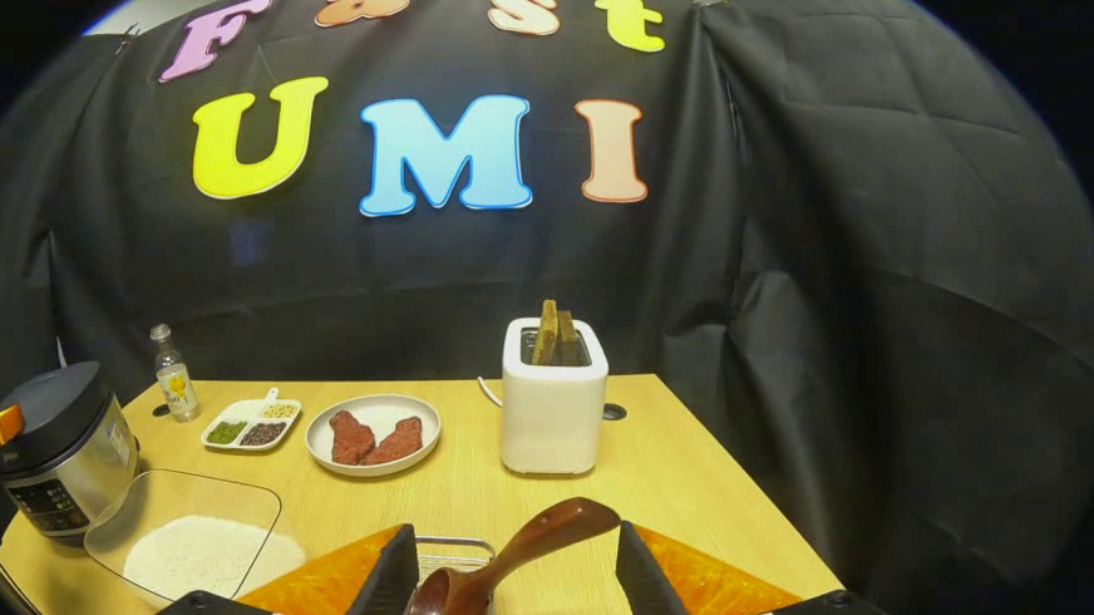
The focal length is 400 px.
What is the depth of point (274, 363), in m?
0.797
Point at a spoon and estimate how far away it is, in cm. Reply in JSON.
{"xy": [457, 599], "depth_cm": 21.2}
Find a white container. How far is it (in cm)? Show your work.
Location: (551, 417)
Edges: (502, 394), (604, 399)
Apparent size = √((604 − 502)² + (399 − 394)²) = 102 px
Actual size ≈ 11.6 cm
Depth = focal length × actual size ÷ apparent size = 400 × 11.6 ÷ 102 = 45.5 cm
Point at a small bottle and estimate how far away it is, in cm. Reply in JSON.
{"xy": [190, 402], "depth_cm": 55.1}
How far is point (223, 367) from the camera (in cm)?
76.0
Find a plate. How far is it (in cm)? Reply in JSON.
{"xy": [379, 411], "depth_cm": 62.2}
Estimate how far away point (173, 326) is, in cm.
67.9
